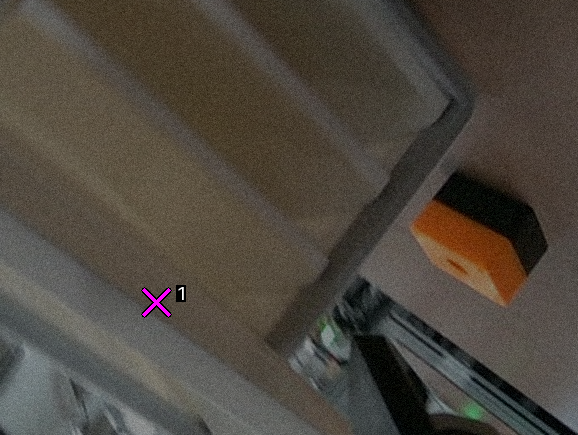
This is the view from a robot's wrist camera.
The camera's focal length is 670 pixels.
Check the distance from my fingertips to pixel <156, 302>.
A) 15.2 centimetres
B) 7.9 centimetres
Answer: B) 7.9 centimetres
